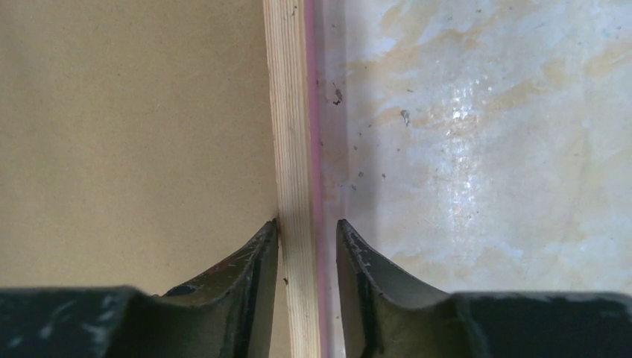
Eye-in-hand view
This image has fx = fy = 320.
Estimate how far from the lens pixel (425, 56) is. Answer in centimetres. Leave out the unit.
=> 13.0
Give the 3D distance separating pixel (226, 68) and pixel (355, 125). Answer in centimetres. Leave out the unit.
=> 6.2
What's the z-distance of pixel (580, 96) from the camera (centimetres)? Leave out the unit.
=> 12.4
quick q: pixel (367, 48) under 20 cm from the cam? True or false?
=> True.
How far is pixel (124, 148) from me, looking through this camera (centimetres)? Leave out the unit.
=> 16.2
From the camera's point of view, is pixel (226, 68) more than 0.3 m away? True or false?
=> False.
